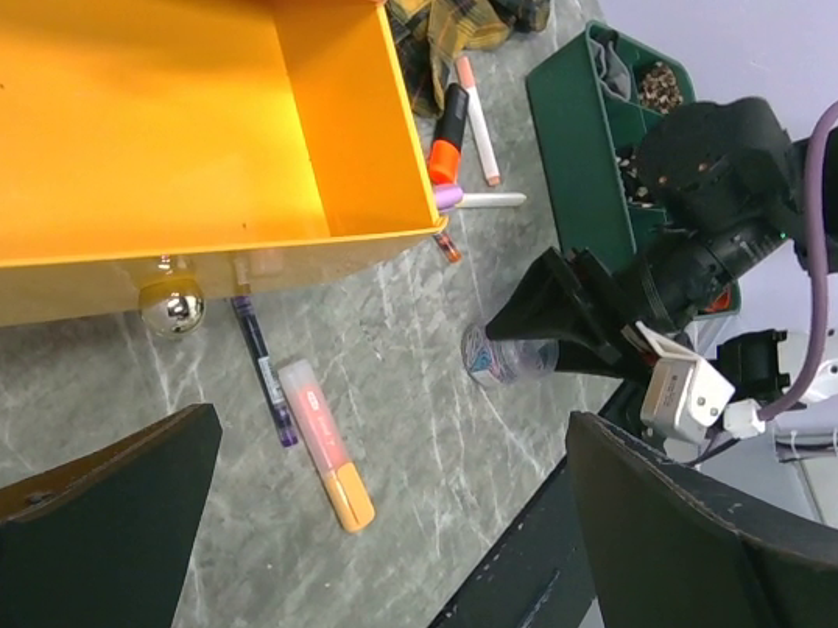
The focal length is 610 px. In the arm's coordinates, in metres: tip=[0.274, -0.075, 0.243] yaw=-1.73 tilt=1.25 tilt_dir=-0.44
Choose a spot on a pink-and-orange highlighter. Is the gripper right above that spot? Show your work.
Pink-and-orange highlighter: at (309, 404)
Spot straight below the gripper: (125, 471)
Error right in the image ~ 0.102 m
Error up in the image ~ 0.048 m
Image right, in the arm's axes = (cos(yaw), sin(yaw)) = (cos(-1.73), sin(-1.73)) = (-0.159, -0.987)
Image up, in the arm's axes = (-sin(yaw), cos(yaw)) = (0.987, -0.159)
Move = error right * image right + error up * image up = 0.102 * (-0.159, -0.987) + 0.048 * (0.987, -0.159) = (0.031, -0.108) m
Goal = tip + move = (0.274, -0.075) + (0.031, -0.108) = (0.305, -0.183) m
Length of the move = sqrt(0.031**2 + (-0.108)**2) = 0.112 m
Lined up (within 0.02 m)? 0.112 >= 0.02, so no
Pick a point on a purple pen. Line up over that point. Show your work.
Purple pen: at (290, 430)
Spot straight below the gripper: (125, 471)
Error right in the image ~ 0.094 m
Error up in the image ~ 0.031 m
Image right, in the arm's axes = (cos(yaw), sin(yaw)) = (cos(-1.73), sin(-1.73)) = (-0.159, -0.987)
Image up, in the arm's axes = (-sin(yaw), cos(yaw)) = (0.987, -0.159)
Move = error right * image right + error up * image up = 0.094 * (-0.159, -0.987) + 0.031 * (0.987, -0.159) = (0.016, -0.098) m
Goal = tip + move = (0.274, -0.075) + (0.016, -0.098) = (0.290, -0.173) m
Length of the move = sqrt(0.016**2 + (-0.098)**2) = 0.099 m
Already lined up (within 0.02 m)? 0.099 >= 0.02, so no
